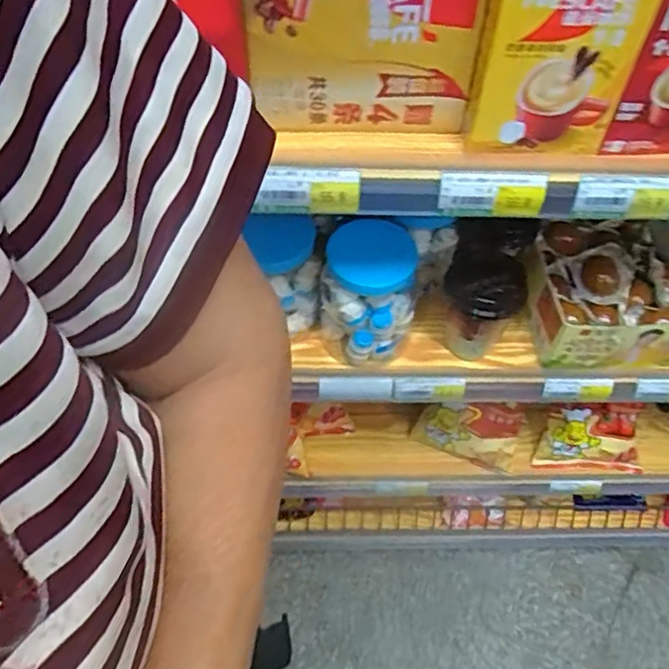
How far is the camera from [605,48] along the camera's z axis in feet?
1.265

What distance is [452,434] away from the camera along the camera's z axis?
0.930m

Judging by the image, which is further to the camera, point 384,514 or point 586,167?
point 384,514

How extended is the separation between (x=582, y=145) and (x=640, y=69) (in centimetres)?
6.7

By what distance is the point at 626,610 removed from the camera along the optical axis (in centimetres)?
120.9

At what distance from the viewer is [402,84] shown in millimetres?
436

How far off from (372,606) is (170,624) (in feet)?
3.404

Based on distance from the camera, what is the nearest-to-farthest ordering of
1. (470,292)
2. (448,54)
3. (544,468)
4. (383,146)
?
(448,54) < (383,146) < (470,292) < (544,468)

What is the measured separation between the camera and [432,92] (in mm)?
444

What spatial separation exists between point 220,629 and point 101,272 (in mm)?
155

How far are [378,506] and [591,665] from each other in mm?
485

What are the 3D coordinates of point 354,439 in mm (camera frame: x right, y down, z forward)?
(32, 159, 978)

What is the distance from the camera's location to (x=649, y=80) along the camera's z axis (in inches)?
16.11

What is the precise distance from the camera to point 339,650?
1168 millimetres

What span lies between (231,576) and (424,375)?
45.4cm

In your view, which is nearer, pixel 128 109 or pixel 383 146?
pixel 128 109

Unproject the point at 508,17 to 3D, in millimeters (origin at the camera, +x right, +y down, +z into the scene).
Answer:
(109, -197, 373)

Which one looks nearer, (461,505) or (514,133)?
(514,133)

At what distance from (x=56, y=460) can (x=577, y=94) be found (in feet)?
1.268

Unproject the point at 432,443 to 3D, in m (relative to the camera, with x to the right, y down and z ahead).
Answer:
(0.152, 0.165, 0.970)

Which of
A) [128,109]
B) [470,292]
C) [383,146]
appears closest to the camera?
[128,109]

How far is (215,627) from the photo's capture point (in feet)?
0.879

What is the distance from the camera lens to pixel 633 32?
375 mm
